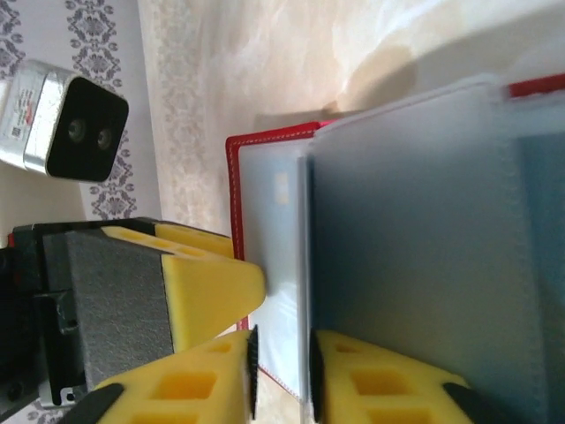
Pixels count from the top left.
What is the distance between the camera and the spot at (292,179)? 102 millimetres
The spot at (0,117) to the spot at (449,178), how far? 165 millimetres
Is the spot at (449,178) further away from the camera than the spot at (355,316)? no
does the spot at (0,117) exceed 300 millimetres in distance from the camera no
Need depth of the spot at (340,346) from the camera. 79 millimetres
